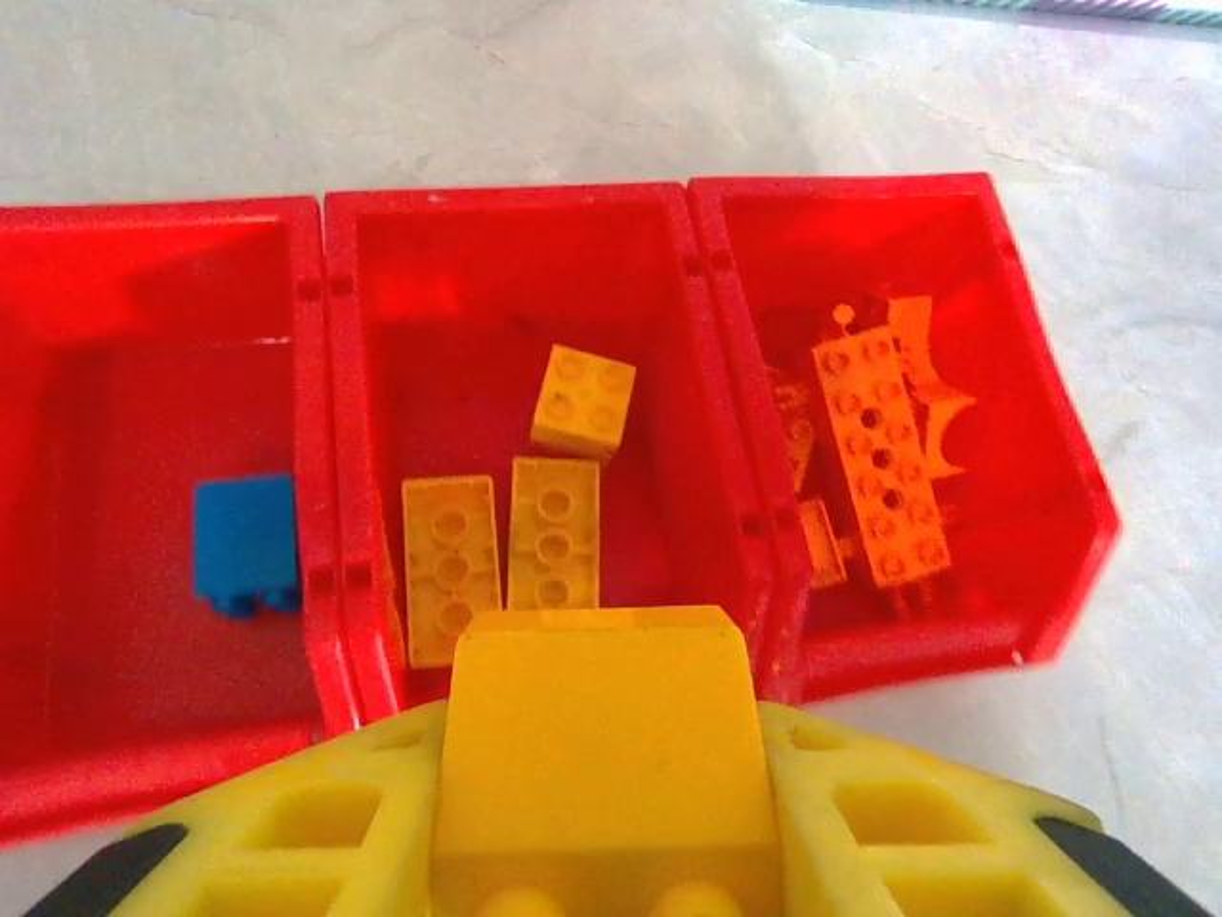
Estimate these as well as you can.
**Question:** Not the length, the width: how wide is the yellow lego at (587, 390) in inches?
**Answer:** Roughly 1.2 in.

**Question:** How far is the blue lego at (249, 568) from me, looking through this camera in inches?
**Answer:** Roughly 9.4 in.

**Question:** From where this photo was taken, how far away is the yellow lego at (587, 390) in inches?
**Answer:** Roughly 10.5 in.

